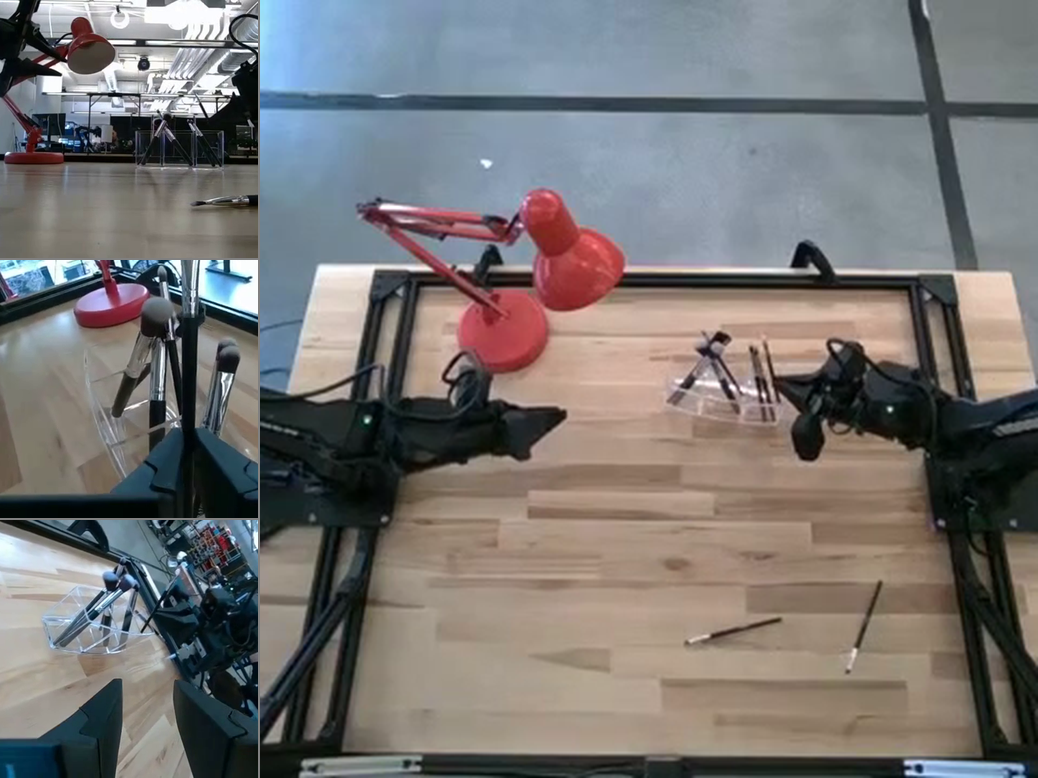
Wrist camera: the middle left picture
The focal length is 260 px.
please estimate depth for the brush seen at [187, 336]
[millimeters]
91 millimeters from the camera.
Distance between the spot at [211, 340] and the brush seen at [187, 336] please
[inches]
It comes to 11.2 inches.
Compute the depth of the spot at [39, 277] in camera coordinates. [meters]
Roughly 3.085 meters.
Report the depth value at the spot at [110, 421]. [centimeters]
Estimated at 27.8 centimeters.
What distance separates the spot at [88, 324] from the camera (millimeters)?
It's 481 millimeters away.
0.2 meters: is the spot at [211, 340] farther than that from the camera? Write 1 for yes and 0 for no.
1
